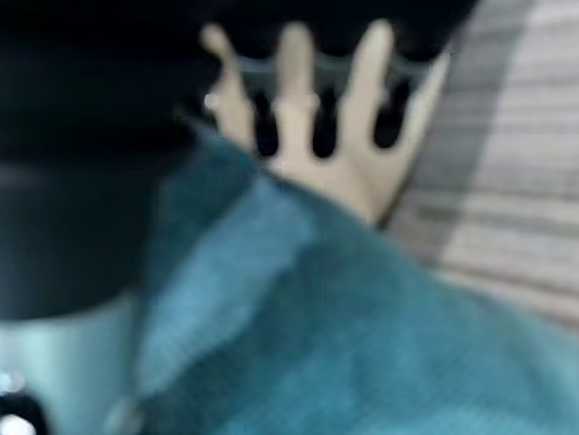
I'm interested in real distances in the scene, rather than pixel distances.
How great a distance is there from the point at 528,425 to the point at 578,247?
30.2cm

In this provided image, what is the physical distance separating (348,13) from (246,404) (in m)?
0.083

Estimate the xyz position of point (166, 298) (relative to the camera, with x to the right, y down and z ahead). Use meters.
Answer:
(-0.028, 0.019, 0.096)

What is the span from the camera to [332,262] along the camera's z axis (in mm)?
106

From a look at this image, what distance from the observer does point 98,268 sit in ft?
0.198

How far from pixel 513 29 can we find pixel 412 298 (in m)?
0.479

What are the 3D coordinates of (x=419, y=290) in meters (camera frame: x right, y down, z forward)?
(0.034, 0.019, 0.109)

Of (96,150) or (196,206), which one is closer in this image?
(96,150)

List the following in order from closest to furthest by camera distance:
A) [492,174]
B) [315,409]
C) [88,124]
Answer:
[88,124] → [315,409] → [492,174]

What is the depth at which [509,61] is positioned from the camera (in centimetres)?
44.8

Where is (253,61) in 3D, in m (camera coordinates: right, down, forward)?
(-0.011, -0.049, 0.131)

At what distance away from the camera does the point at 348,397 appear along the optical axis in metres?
0.084

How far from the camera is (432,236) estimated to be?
0.415m

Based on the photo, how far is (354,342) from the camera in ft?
0.302

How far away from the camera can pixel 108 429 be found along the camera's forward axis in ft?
0.229

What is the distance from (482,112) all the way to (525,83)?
0.048m

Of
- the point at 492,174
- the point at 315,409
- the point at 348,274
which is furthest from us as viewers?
the point at 492,174

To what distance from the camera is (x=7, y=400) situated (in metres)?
0.064

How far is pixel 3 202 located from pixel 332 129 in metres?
0.120

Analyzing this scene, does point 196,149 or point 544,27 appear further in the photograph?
point 544,27

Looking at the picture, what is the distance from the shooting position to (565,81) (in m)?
0.396

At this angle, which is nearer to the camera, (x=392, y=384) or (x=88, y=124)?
(x=88, y=124)

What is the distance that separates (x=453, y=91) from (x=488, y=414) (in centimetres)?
46.0
